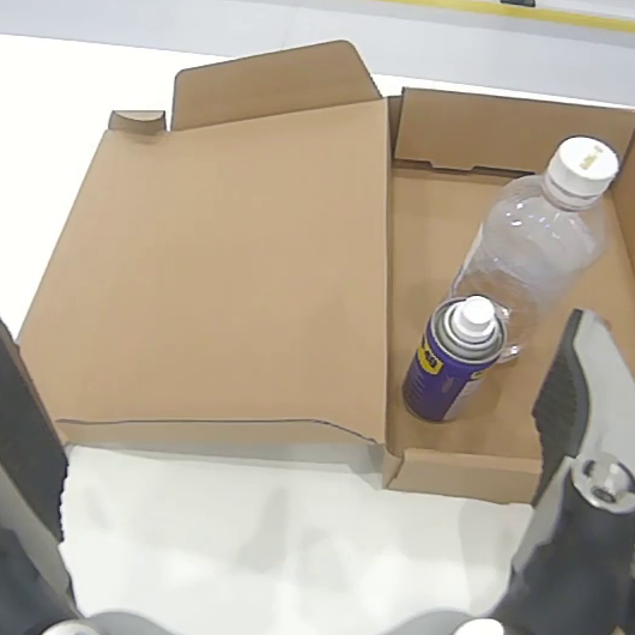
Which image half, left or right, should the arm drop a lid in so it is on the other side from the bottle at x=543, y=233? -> left
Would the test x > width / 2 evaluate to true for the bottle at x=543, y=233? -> yes
